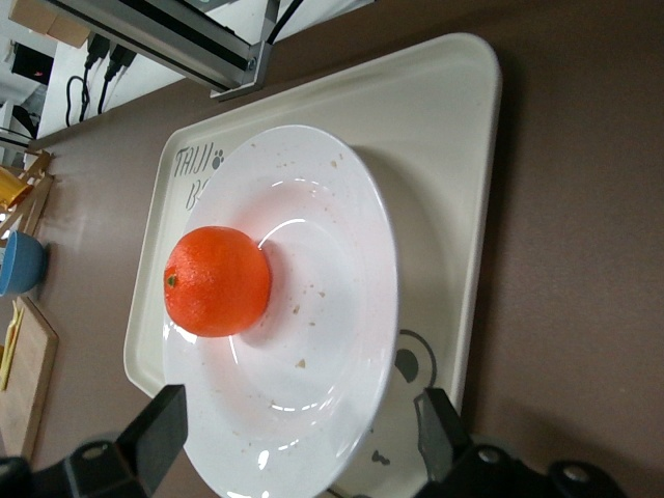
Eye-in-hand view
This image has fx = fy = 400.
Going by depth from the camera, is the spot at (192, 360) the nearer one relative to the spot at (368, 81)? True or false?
False.
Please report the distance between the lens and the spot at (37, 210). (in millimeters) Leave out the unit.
899
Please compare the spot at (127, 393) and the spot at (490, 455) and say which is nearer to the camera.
spot at (490, 455)
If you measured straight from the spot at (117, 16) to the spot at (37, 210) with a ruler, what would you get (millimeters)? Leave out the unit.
813
